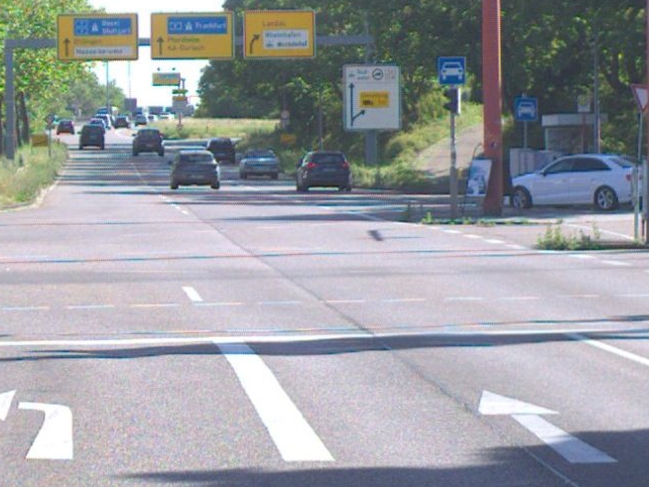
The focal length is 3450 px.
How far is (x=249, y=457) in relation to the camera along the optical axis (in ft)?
56.3

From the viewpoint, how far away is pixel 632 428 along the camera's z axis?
62.8ft

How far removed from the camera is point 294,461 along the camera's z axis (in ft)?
55.9

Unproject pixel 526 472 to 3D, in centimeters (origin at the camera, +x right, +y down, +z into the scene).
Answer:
(97, 109, 1670)

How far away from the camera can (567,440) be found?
18485 millimetres

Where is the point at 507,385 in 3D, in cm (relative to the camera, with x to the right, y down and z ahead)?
(118, 92, 2257)

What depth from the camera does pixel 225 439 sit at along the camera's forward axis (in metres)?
18.4

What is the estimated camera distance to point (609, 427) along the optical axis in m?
19.2

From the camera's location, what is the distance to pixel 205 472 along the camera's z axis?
16493 millimetres

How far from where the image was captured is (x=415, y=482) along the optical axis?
52.5 feet

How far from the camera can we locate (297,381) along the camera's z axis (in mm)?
22853
